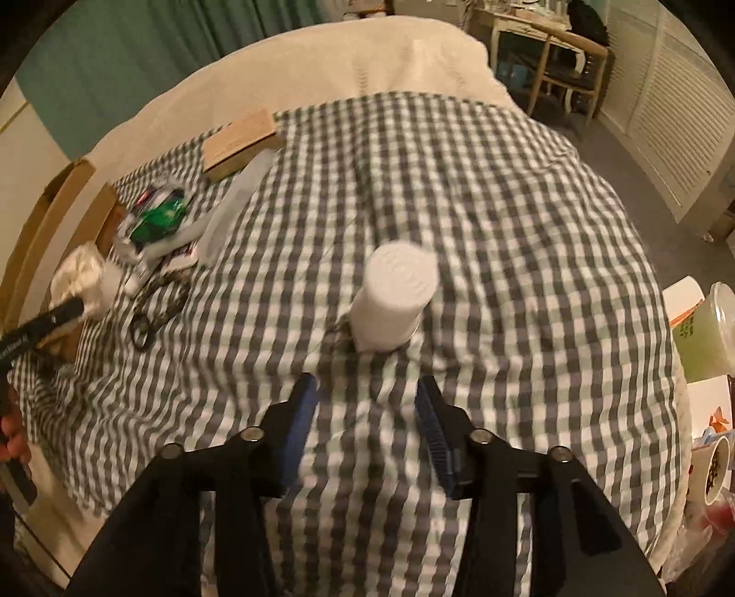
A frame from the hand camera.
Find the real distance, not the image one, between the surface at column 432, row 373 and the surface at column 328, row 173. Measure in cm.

About 22.2 cm apart.

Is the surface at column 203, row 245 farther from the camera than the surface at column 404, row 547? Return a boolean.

true

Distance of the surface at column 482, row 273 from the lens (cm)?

The camera is 19.7 cm from the surface at column 482, row 273.

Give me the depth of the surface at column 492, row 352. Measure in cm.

It's 17.2 cm away.

